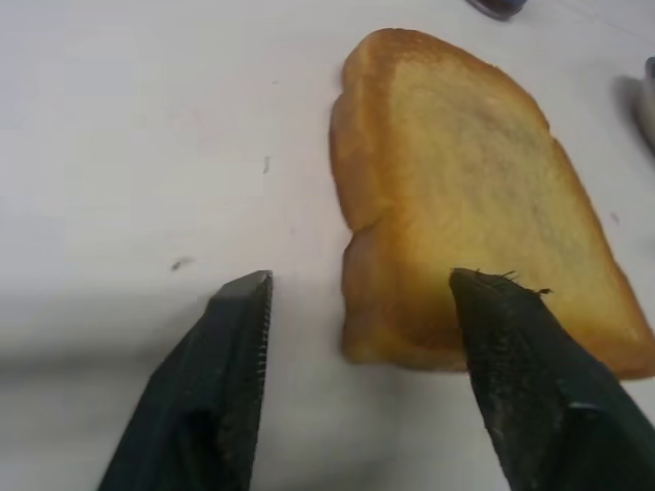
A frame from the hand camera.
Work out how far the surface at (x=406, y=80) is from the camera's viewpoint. 145 mm.
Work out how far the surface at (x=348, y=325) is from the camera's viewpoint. 106 mm.
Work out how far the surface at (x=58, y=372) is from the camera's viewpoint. 80 mm.
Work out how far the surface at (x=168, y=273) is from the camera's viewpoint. 97 mm.
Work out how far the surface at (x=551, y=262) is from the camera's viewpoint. 131 mm.
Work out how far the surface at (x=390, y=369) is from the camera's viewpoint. 111 mm.
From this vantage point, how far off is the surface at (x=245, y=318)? Roughly 80 mm.
